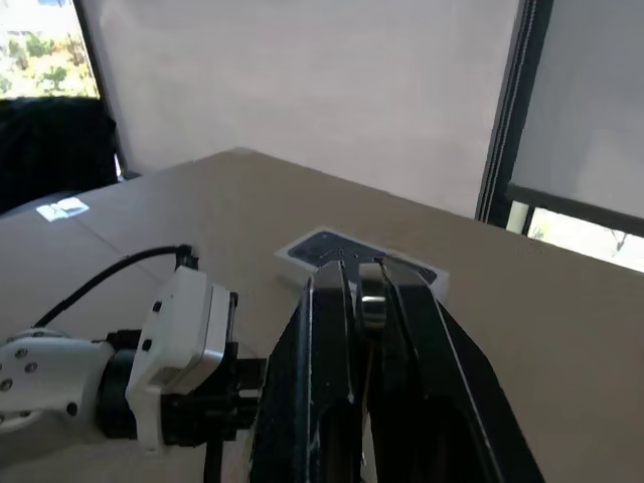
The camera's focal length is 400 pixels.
Query: I want to know how far the spot at (511, 143) is from the camera. (Unit: inches) Round it. Say it as you would aloud.
Result: twenty-seven inches
Query: Report the depth value at the spot at (155, 400). (Unit: inches) Round it. Say it as you would aloud.
Result: seven inches
Query: Report the depth value at the spot at (338, 239). (Unit: inches) Round it. Say it as you would aloud.
Result: nineteen inches
